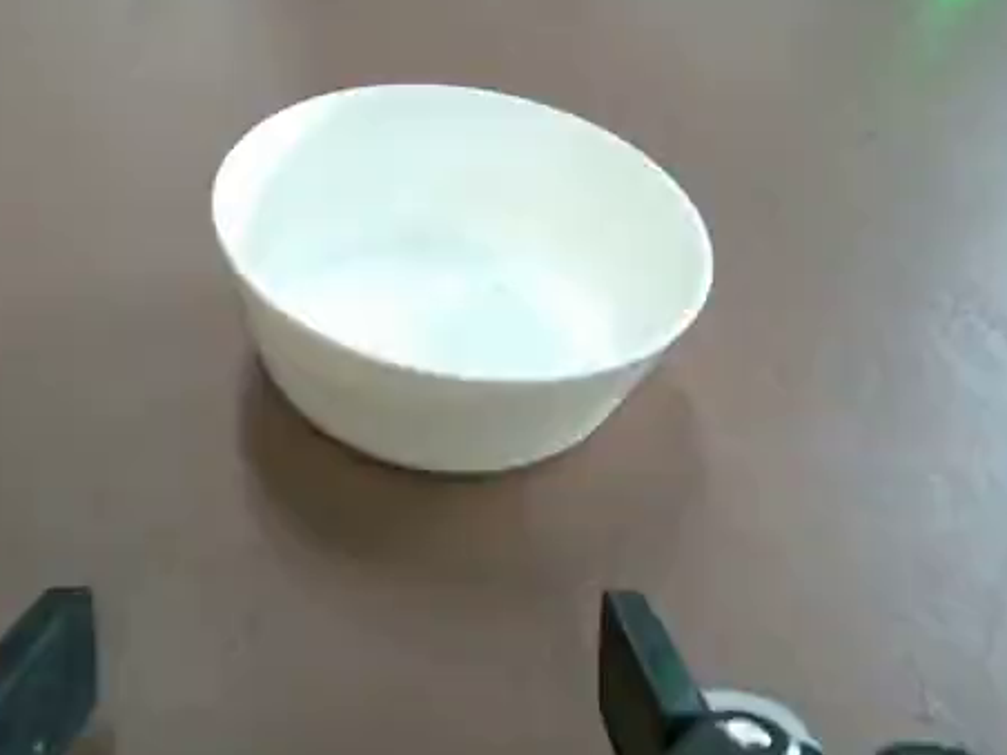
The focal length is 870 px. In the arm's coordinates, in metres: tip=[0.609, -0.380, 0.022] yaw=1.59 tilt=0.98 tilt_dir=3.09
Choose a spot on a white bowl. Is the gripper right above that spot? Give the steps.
White bowl: at (466, 266)
Where the gripper would land: (345, 658)
Gap right in the image ~ 0.027 m
Gap up in the image ~ 0.113 m
Image right, in the arm's axes = (cos(yaw), sin(yaw)) = (cos(1.59), sin(1.59)) = (-0.019, 1.000)
Image up, in the arm's axes = (-sin(yaw), cos(yaw)) = (-1.000, -0.019)
Move = gap right * image right + gap up * image up = 0.027 * (-0.019, 1.000) + 0.113 * (-1.000, -0.019) = (-0.114, 0.025) m
Target = tip + move = (0.609, -0.380) + (-0.114, 0.025) = (0.495, -0.355) m
Distance to move = sqrt((-0.114)**2 + 0.025**2) = 0.117 m
Lined up (within 0.02 m)? 0.117 >= 0.02, so no
